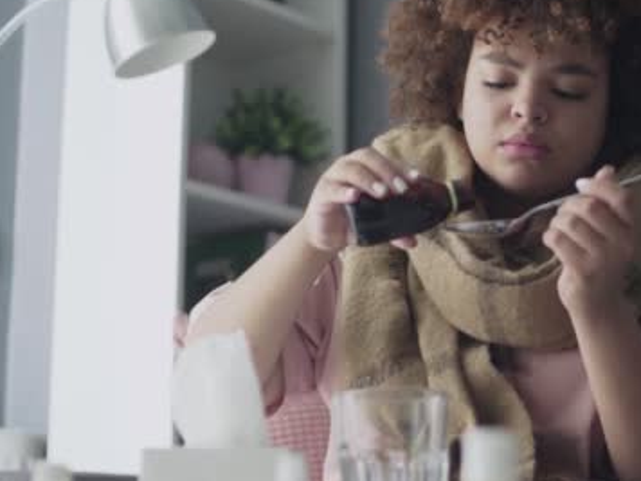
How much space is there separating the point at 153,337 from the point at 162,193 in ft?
0.85

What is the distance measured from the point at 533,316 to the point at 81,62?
1434 mm

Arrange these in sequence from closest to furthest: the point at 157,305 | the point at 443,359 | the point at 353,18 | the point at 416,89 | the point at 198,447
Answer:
the point at 198,447
the point at 443,359
the point at 416,89
the point at 157,305
the point at 353,18

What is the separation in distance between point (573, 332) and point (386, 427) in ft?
1.86

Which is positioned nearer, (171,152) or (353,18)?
(171,152)

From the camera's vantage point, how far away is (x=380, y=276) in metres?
1.24

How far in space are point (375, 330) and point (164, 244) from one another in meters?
1.05

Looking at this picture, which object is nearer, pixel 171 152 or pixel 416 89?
pixel 416 89

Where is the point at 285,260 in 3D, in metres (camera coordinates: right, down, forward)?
(-0.03, 0.02, 1.14)

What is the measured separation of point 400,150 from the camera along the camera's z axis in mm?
1359

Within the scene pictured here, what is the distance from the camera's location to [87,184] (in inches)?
91.6

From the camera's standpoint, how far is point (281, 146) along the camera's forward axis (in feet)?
7.95

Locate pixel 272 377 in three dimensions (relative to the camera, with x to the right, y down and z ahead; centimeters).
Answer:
(-5, 14, 123)

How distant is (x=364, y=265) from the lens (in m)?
1.25

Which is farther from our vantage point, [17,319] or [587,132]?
[17,319]

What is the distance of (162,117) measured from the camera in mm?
2250

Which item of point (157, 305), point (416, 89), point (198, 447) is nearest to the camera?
point (198, 447)

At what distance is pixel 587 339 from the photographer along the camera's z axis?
3.38 ft

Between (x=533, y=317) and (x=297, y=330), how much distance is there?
0.82ft

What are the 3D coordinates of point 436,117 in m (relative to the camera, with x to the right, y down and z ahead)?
(0.13, -0.14, 1.41)

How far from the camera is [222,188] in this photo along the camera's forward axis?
2344 mm

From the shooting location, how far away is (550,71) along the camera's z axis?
1236 mm

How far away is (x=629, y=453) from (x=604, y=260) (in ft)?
0.66
